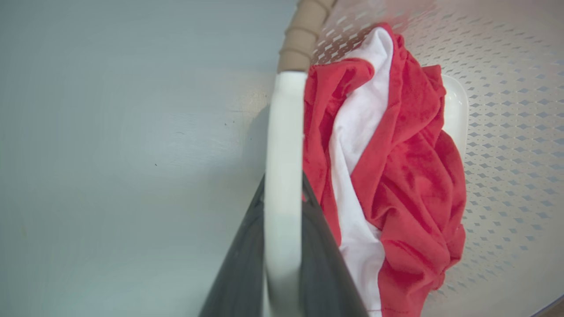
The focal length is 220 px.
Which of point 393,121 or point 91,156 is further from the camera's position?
point 91,156

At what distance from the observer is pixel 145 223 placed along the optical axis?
0.716 feet

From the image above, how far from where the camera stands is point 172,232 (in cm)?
22.5

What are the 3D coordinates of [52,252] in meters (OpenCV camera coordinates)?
(-0.236, 0.087, 0.207)

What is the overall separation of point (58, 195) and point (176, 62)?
171 millimetres

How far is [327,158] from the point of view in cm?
13.7

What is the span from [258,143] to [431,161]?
15.4 centimetres

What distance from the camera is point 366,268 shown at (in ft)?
0.494

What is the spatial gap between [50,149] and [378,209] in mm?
284

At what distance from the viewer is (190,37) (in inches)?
7.80

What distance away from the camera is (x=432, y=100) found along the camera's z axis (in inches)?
6.00

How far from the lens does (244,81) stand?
0.704 feet

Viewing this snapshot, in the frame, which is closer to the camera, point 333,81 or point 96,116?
point 333,81

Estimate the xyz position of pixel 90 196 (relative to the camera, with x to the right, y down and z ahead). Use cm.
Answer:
(-18.7, 2.7, 20.3)

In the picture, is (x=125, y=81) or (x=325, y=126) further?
(x=125, y=81)

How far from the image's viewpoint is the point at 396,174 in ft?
0.467

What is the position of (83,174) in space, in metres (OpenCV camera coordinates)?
(-0.189, 0.006, 0.198)

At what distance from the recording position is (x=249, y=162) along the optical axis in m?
0.230

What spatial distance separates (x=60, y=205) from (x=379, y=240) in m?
0.287

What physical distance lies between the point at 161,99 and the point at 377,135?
0.193 m

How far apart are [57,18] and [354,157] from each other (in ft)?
0.905
